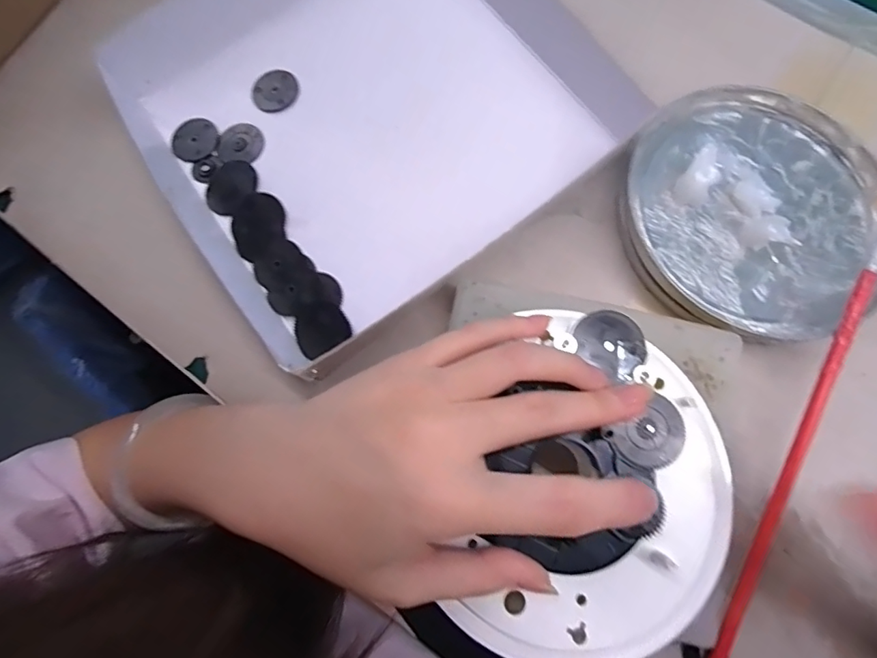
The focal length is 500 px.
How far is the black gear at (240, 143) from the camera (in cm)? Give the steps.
Edge pixels: (217, 143), (265, 143)
Real size: about 2.7 cm
Size in pixels = 265 - 217 = 48 px
Distance from the camera = focal length * real size / size in pixels = 500 * 2.7 / 48 = 28.1 cm
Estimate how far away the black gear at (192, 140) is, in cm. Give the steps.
Edge pixels: (170, 140), (218, 140)
Real size: about 2.7 cm
Size in pixels = 218 - 170 = 48 px
Distance from the camera = focal length * real size / size in pixels = 500 * 2.7 / 48 = 28.1 cm
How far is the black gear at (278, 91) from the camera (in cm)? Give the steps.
Edge pixels: (251, 91), (299, 91)
Real size: about 2.8 cm
Size in pixels = 299 - 251 = 48 px
Distance from the camera = focal length * real size / size in pixels = 500 * 2.8 / 48 = 29.2 cm
